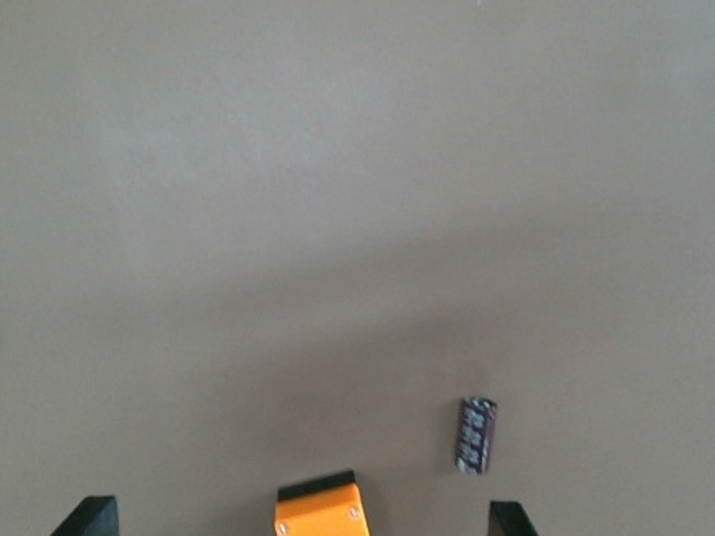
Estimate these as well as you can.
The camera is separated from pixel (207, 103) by 20.1 inches.
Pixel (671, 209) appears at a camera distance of 22.0 inches.
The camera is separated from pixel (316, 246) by 21.0 inches.
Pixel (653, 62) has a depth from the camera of 21.3 inches.
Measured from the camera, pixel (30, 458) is 21.1 inches away.
